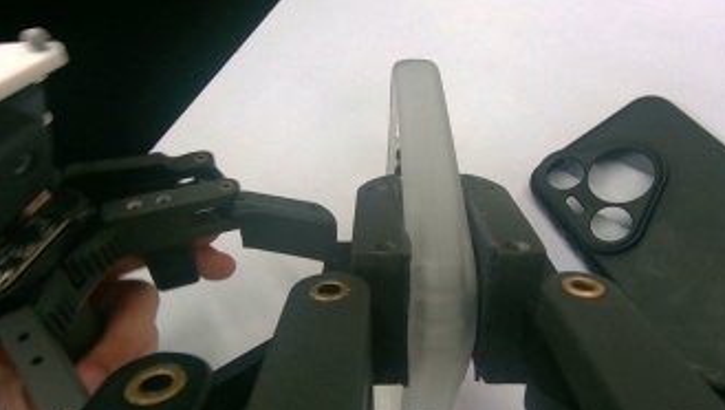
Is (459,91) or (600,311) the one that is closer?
(600,311)

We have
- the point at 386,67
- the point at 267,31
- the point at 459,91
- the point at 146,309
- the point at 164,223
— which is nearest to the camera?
the point at 164,223

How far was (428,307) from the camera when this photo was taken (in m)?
0.084

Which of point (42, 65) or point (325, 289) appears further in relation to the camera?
point (42, 65)

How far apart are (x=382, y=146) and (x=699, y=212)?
0.617 feet

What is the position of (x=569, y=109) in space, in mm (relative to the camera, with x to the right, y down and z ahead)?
(115, -53, 260)

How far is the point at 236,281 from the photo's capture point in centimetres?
33.5

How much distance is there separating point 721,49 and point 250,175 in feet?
1.030

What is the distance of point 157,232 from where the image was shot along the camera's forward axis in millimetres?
181

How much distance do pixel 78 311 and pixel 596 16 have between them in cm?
30.4

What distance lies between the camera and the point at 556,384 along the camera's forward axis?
6.9cm

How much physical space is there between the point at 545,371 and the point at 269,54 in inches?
17.12

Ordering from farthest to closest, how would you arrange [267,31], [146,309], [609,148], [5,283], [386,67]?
[267,31], [386,67], [609,148], [146,309], [5,283]

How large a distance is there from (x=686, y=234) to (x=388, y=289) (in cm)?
17.2

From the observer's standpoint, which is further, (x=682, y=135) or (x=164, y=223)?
(x=682, y=135)

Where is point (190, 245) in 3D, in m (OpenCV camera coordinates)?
(-0.068, 0.017, 0.196)

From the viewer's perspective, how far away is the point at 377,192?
0.103 m

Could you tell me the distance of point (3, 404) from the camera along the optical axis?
0.135 m

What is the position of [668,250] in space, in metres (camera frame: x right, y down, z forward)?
(0.128, 0.019, 0.191)

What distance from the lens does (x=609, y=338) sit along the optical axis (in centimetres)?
6.1

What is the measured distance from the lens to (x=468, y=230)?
93mm

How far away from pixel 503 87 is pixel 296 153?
0.521 feet

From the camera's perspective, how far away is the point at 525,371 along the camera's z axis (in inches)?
3.25
